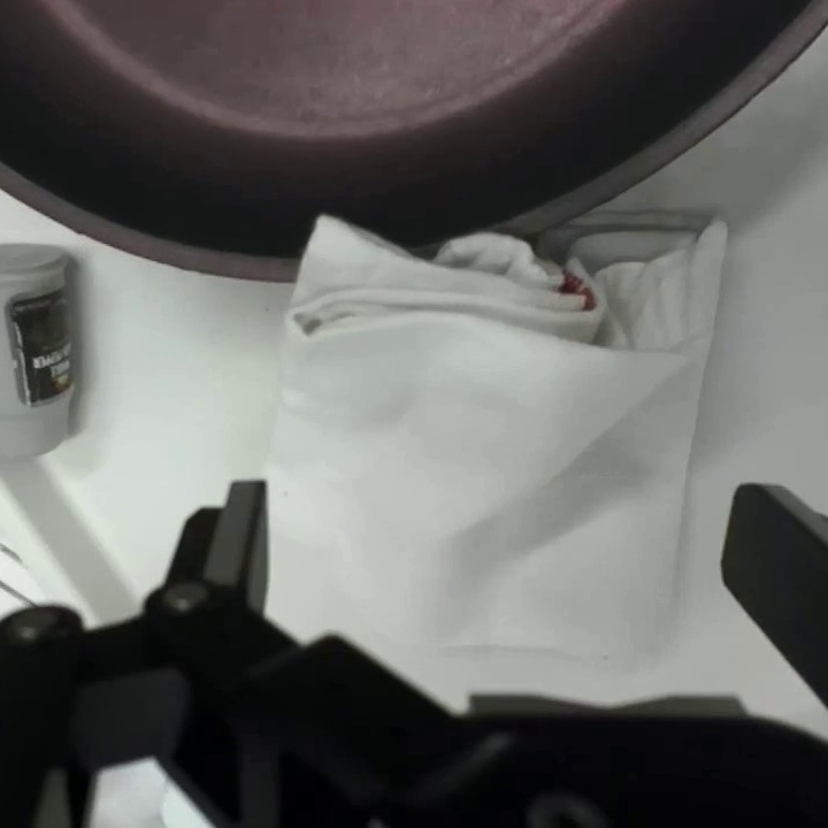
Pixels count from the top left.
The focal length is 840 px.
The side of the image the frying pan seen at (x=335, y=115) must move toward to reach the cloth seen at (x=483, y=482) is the right.
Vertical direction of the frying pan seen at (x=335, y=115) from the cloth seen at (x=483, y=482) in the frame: up
